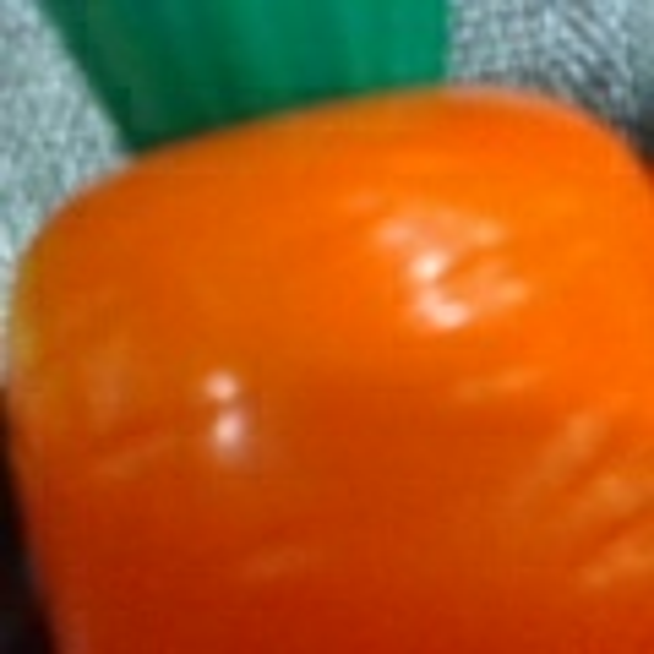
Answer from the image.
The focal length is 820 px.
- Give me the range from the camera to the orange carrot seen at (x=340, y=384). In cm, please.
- 4.0 centimetres.
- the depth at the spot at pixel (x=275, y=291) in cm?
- 4.0 centimetres.
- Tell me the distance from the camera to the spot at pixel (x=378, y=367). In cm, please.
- 4.0 centimetres.
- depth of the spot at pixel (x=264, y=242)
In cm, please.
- 4.1 centimetres.
